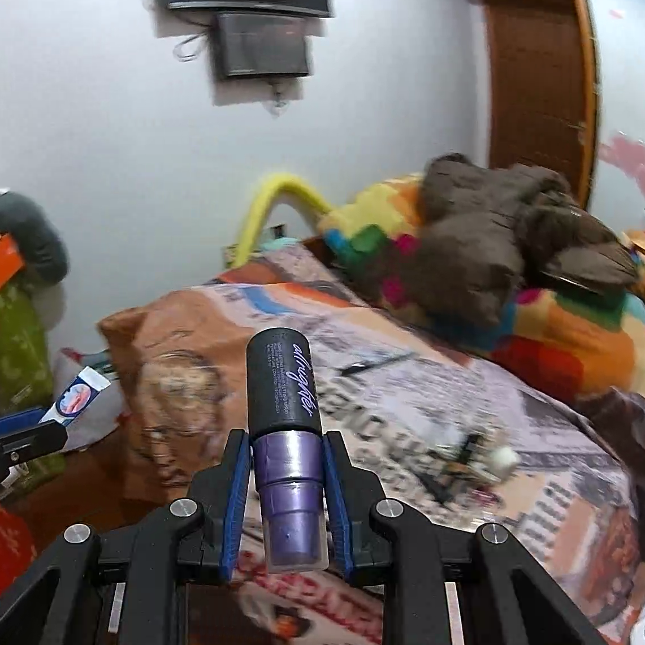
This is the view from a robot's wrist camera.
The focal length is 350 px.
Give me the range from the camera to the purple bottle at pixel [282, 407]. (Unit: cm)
11.4 centimeters.
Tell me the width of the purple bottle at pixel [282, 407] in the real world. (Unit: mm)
22 millimeters.
